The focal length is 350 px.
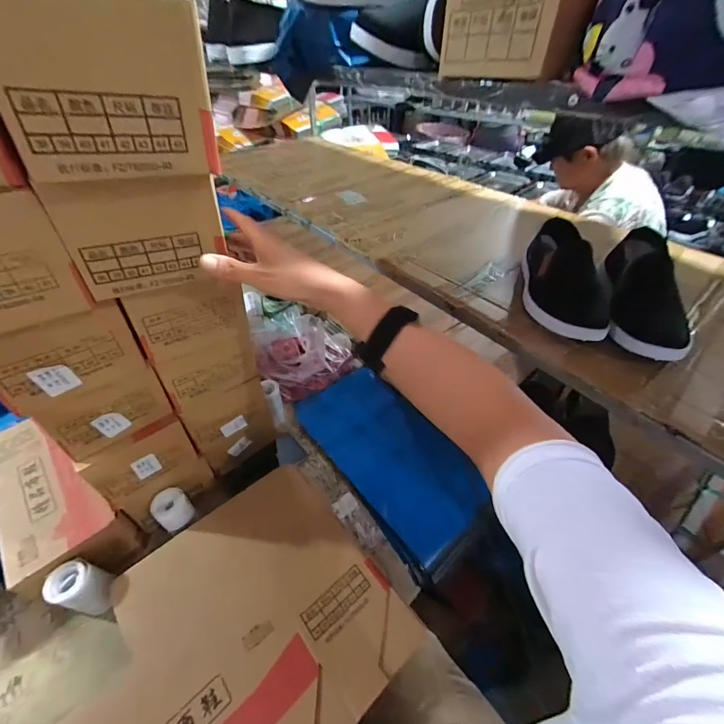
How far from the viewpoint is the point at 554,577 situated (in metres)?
0.212

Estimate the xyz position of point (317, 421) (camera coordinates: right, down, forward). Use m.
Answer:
(-0.096, 0.127, 0.741)

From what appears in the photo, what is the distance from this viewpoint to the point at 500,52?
13.96 inches

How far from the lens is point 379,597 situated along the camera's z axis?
1.627ft

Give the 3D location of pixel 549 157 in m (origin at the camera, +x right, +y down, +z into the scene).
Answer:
(0.591, -0.645, 1.100)

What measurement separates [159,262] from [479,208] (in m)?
0.792

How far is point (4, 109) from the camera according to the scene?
0.705 ft

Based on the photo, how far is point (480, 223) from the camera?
820 millimetres

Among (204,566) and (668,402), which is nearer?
(668,402)

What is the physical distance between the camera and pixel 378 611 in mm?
481

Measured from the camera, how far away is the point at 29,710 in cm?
44.6

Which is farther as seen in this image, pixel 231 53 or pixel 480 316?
pixel 231 53

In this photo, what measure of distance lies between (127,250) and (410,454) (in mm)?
542

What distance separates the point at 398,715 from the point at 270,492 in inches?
14.94

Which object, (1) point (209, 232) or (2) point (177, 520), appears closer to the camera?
(1) point (209, 232)

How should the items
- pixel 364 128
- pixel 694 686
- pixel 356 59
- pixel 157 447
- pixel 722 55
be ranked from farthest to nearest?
pixel 364 128 → pixel 356 59 → pixel 157 447 → pixel 722 55 → pixel 694 686

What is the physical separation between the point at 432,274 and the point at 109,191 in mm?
498

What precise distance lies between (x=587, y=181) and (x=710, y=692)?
1377 millimetres

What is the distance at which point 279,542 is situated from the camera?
545mm

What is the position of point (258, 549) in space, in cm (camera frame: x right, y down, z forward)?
(-16.0, 29.0, 53.7)

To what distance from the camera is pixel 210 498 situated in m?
0.654

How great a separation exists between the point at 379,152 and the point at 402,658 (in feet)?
8.388

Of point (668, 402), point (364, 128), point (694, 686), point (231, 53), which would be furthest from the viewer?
point (364, 128)
